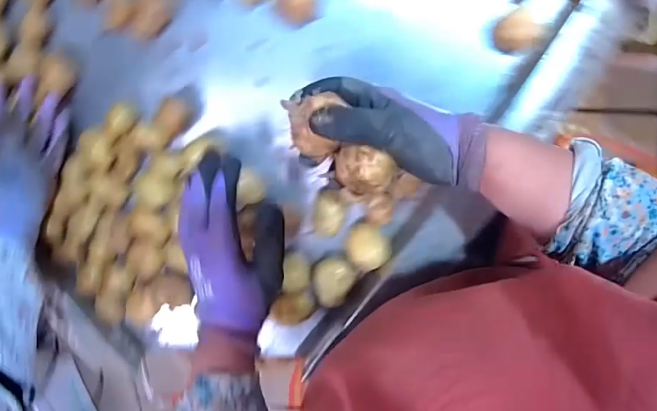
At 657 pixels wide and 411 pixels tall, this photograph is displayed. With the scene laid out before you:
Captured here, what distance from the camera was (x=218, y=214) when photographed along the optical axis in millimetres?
361

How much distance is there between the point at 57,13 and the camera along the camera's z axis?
406mm

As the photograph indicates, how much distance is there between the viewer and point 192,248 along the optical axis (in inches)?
14.77

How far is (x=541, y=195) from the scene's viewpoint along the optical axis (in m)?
0.29

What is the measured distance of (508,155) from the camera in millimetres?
295

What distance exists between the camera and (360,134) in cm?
30.3

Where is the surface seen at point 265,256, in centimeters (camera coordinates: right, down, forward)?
(-5.5, 4.3, 37.7)

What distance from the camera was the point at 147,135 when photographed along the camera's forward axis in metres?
0.44

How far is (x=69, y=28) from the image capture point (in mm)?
404

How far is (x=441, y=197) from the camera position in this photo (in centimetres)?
42.5
